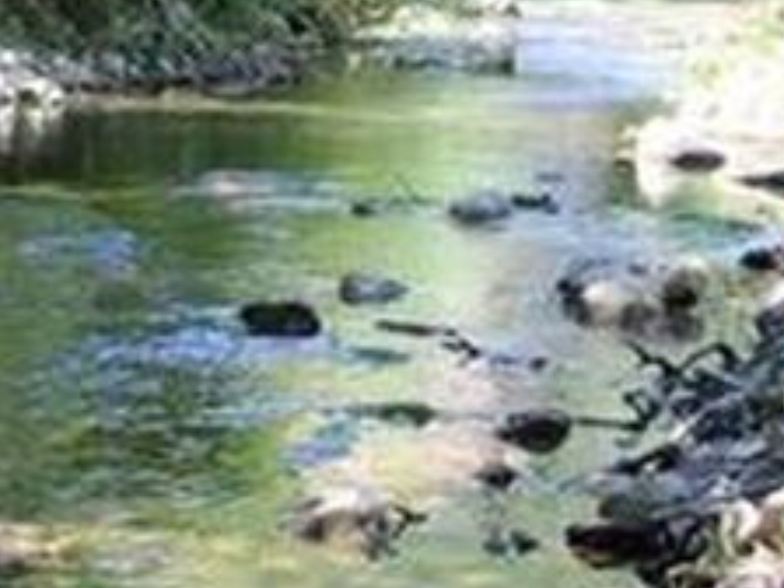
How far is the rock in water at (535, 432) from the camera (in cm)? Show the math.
Edge pixels: (496, 431), (571, 431)
True size ≈ 27.6 cm
Apparent size = 571 - 496 = 75 px
Focal length ≈ 2790 px
Distance = focal length * true size / apparent size = 2790 * 27.6 / 75 = 1026.7 cm
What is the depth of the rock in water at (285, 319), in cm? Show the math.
Edge pixels: (238, 318), (322, 320)
True size ≈ 37.5 cm
Apparent size = sqrt((322 - 238)^2 + (320 - 318)^2) = 84 px
Distance = focal length * true size / apparent size = 2790 * 37.5 / 84 = 1245.5 cm
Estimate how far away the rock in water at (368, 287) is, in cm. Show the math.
Edge pixels: (336, 286), (406, 294)
True size ≈ 34.5 cm
Apparent size = sqrt((406 - 336)^2 + (294 - 286)^2) = 70 px
Distance = focal length * true size / apparent size = 2790 * 34.5 / 70 = 1375.1 cm
